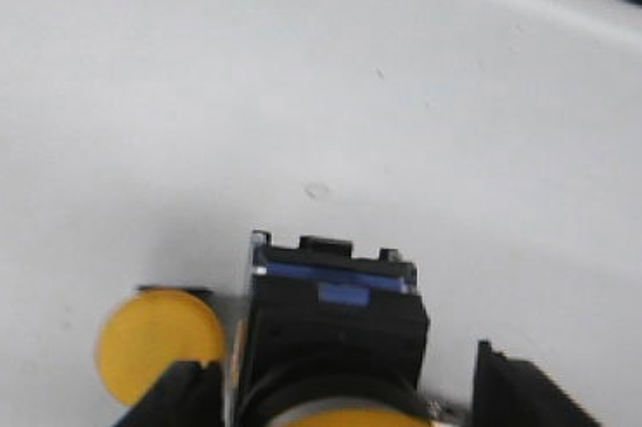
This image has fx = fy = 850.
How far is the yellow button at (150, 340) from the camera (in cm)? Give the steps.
Real size ≈ 3.7 cm
Endpoints: (98, 367), (211, 311)
Size in pixels = √((211 − 98)² + (367 − 311)²) = 126 px
Depth = focal length × real size / size in pixels = 850 × 3.7 / 126 = 25.0 cm
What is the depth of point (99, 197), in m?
0.324
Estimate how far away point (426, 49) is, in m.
0.349
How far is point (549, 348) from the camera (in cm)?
34.9
